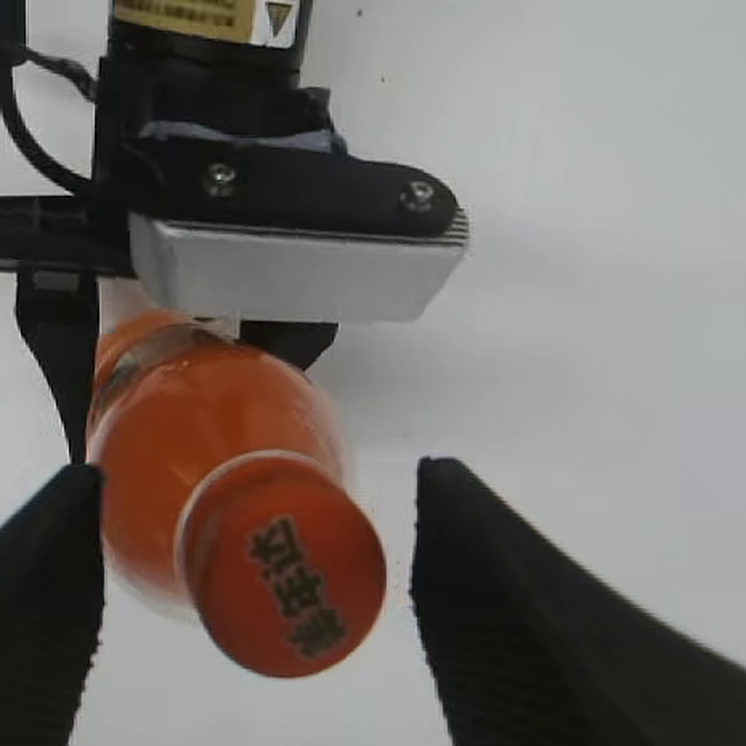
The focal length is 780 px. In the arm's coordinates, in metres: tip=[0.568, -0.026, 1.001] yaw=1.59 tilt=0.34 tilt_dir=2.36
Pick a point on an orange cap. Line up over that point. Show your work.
Orange cap: pixel (294, 586)
Spot straight below the gripper: (265, 522)
Error right in the picture ≈ 0.002 m
Error up in the picture ≈ -0.006 m
Picture right, in the arm's axes = (cos(yaw), sin(yaw)) = (cos(1.59), sin(1.59)) = (-0.019, 1.000)
Picture up, in the arm's axes = (-sin(yaw), cos(yaw)) = (-1.000, -0.019)
Move = error right × picture right + error up × picture up = 0.002 × (-0.019, 1.000) + (-0.006) × (-1.000, -0.019) = (0.006, 0.002) m
Goal = tip + move = (0.568, -0.026) + (0.006, 0.002) = (0.574, -0.024) m
Length of the move = √(0.006² + 0.002²) = 0.006 m
Lined up to begin with (within 0.02 m)? 0.006 < 0.02, so yes
